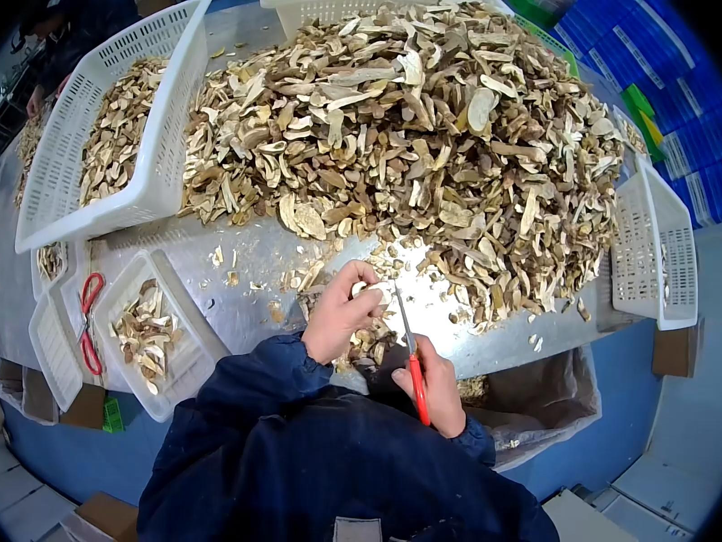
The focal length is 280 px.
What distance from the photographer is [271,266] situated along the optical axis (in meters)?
0.429

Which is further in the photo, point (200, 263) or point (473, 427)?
point (200, 263)

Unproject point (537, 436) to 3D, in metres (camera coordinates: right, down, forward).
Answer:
(0.441, 0.395, 0.489)

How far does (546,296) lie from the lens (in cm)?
44.8

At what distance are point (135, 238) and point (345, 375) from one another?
0.480 meters

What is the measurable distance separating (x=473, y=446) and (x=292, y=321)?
0.327 metres

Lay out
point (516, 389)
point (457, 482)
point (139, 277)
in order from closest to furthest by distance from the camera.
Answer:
1. point (457, 482)
2. point (139, 277)
3. point (516, 389)

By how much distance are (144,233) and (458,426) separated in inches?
24.59

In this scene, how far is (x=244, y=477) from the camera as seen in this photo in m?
0.160

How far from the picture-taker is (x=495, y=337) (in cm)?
45.7

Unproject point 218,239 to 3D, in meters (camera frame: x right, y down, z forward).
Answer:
(-0.238, -0.055, 0.423)

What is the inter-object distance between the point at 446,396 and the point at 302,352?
185 mm

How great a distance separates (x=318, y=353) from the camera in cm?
28.9

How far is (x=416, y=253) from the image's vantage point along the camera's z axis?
45.4cm

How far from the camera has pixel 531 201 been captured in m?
0.343

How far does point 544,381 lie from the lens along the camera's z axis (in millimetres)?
712

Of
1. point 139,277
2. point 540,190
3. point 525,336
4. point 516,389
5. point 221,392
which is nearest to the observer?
point 221,392

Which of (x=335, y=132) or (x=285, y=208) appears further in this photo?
(x=285, y=208)

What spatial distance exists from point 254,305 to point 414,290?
25.9 centimetres

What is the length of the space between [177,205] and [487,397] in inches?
48.97

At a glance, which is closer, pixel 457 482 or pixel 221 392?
pixel 457 482

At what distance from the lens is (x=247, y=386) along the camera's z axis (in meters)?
0.306

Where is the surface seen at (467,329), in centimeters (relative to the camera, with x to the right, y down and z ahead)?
(18.6, 9.9, 45.3)
